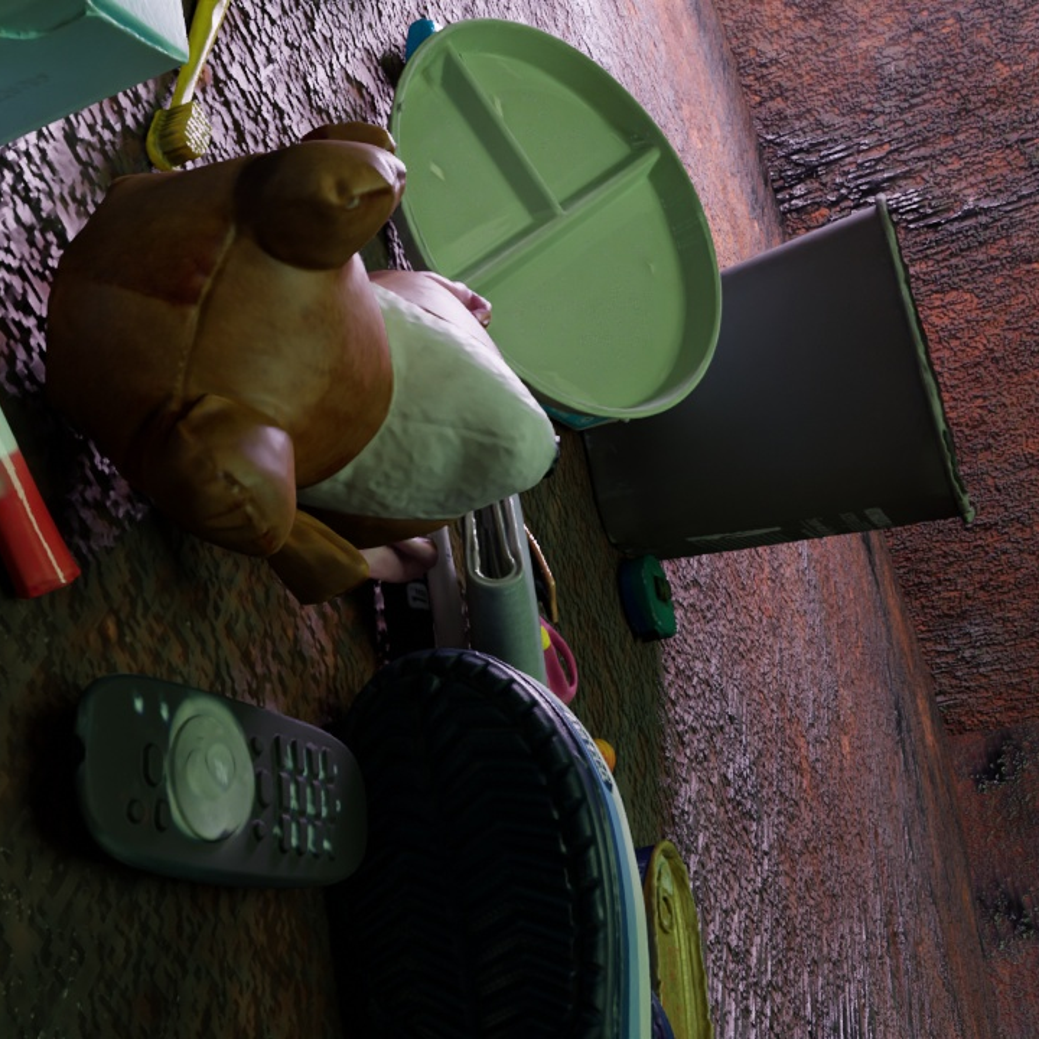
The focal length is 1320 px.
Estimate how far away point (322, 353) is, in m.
0.353
